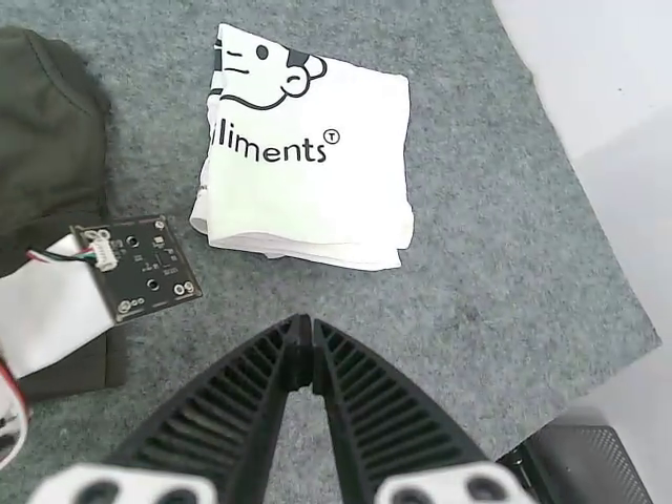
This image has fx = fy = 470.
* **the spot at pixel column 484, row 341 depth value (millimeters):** 376
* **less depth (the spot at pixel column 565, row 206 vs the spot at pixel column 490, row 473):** spot at pixel column 490, row 473
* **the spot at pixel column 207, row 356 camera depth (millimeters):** 288
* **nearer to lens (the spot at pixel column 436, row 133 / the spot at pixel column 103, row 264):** spot at pixel column 103, row 264
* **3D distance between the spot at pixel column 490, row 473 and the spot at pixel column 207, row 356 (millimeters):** 240
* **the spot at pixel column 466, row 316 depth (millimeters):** 376
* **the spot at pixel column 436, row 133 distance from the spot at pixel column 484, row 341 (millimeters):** 183
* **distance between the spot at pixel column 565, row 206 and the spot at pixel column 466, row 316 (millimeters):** 172
